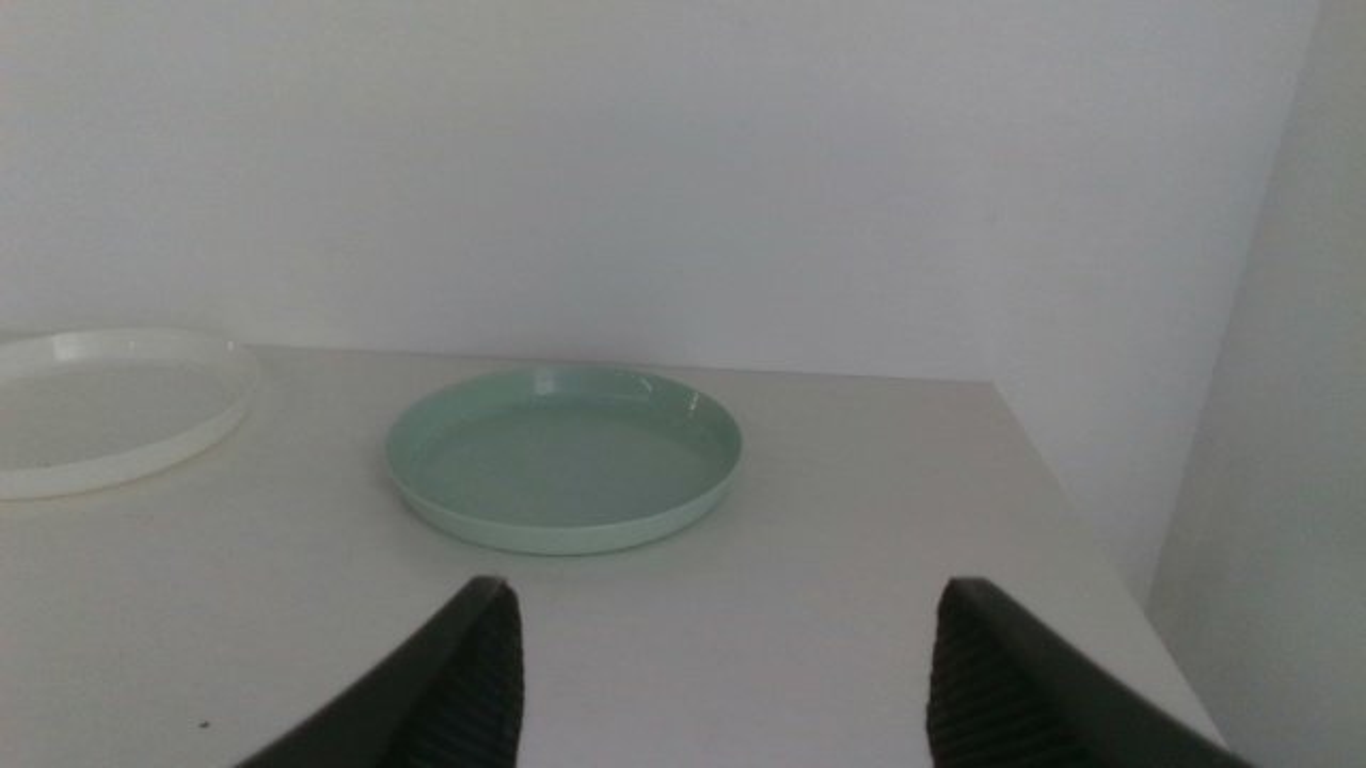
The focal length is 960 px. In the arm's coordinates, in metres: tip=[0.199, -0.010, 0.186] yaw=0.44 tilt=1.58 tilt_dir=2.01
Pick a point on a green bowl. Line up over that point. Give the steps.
Green bowl: pixel (551, 459)
Going straight down, the gripper lands: below the image
Error right in the image ≈ -0.078 m
Error up in the image ≈ 0.383 m
Image right, in the arm's axes = (cos(yaw), sin(yaw)) = (cos(0.44), sin(0.44)) = (0.905, 0.426)
Image up, in the arm's axes = (-sin(yaw), cos(yaw)) = (-0.426, 0.905)
Move = error right * image right + error up * image up = -0.078 * (0.905, 0.426) + 0.383 * (-0.426, 0.905) = (-0.234, 0.313) m
Goal = tip + move = (0.199, -0.010) + (-0.234, 0.313) = (-0.035, 0.303) m
Distance to move = sqrt((-0.234)^2 + 0.313^2) = 0.391 m
Already lined up (within 0.02 m)? 0.391 >= 0.02, so no
